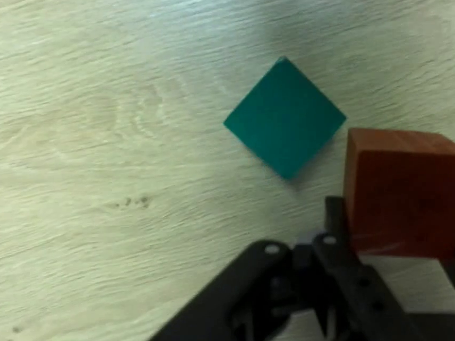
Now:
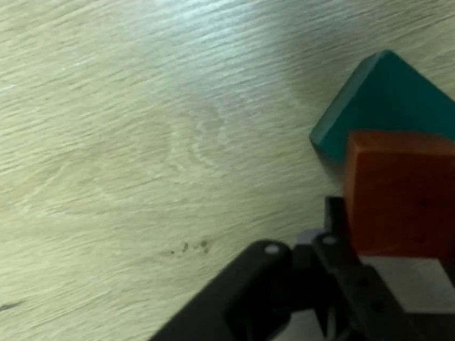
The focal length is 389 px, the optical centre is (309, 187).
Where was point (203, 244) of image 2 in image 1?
[143, 200]
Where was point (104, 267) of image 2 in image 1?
[58, 214]
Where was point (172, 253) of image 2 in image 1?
[117, 206]
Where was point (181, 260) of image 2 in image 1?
[124, 212]
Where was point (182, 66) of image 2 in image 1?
[126, 51]
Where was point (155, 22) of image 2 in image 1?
[103, 12]
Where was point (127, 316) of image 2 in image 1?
[78, 255]
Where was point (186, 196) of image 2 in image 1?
[129, 159]
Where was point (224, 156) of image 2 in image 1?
[162, 129]
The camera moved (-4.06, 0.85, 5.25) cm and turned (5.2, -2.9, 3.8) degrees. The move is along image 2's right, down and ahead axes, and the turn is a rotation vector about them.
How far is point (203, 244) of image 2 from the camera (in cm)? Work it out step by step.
In image 1: (143, 200)
Lens distortion: small
Without the rotation = (143, 200) rotated by (-5.2, 2.9, -3.8) degrees = (167, 245)
Disparity in x = 167 - 203 = -36 px
Pixels from centre = 167 - 309 = -142 px
Depth = (focal length * move right - pixels from centre * move ahead) / disparity = (389 * (-4.06) - (-142) * 5.25) / (-36) = (-1579.34 - (-745.5)) / (-36) = -833.84 / (-36) = 23.2 cm
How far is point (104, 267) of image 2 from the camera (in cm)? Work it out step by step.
In image 1: (58, 214)
Lens distortion: small
Without the rotation = (58, 214) rotated by (-5.2, 2.9, -3.8) degrees = (86, 264)
Disparity in x = 86 - 104 = -18 px
Pixels from centre = 86 - 309 = -223 px
Depth = (focal length * move right - pixels from centre * move ahead) / disparity = (389 * (-4.06) - (-223) * 5.25) / (-18) = (-1579.34 - (-1170.75)) / (-18) = -408.59 / (-18) = 22.7 cm
